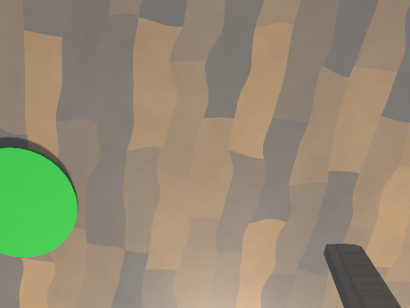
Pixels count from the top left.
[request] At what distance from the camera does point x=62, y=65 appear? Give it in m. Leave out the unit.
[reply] 0.252
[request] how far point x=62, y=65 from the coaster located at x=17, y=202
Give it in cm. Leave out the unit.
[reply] 10.5
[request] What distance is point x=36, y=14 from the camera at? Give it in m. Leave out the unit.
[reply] 0.242
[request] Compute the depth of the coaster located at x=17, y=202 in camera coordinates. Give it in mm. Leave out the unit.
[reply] 270
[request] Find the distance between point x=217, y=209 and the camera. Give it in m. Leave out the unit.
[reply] 0.293
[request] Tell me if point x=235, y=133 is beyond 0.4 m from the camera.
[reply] No
